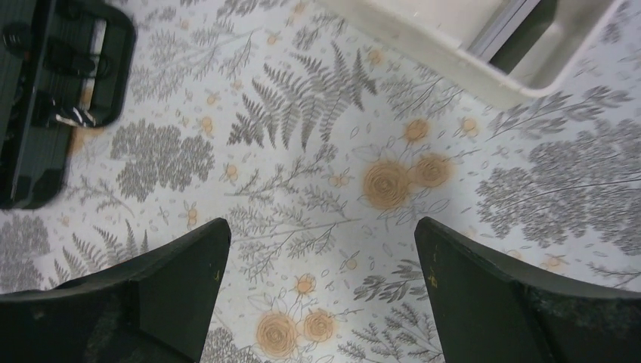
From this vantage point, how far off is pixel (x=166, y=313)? Roughly 0.092 m.
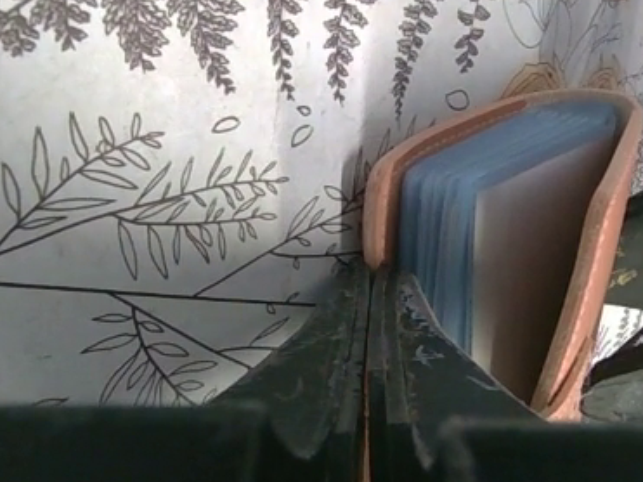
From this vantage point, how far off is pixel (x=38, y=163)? Roughly 0.097 m.
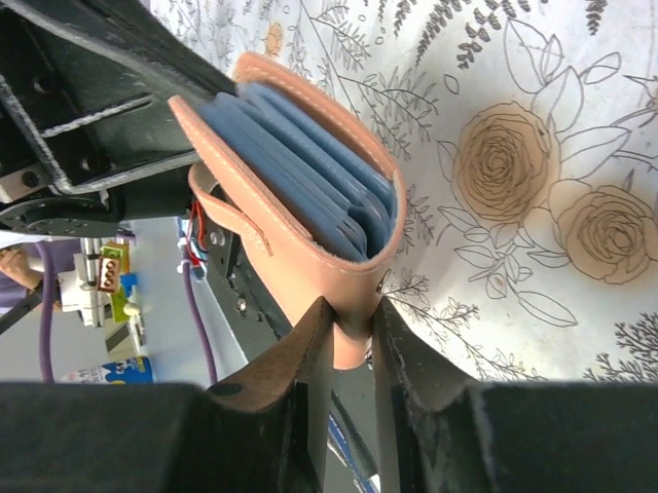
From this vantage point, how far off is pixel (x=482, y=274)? Roughly 0.155 m.
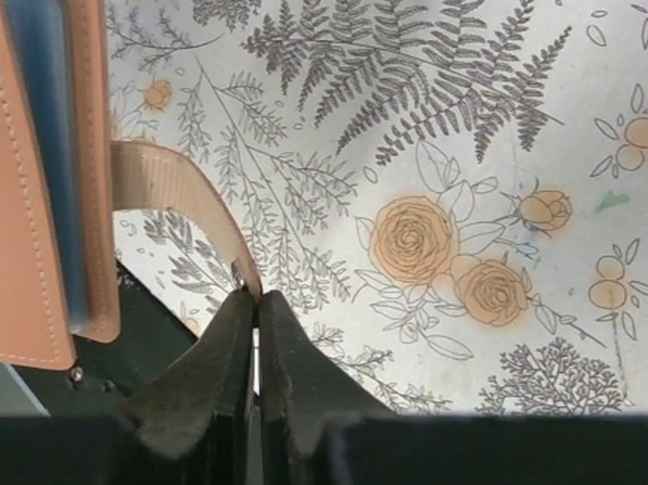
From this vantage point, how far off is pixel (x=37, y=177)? Roughly 0.128 m.
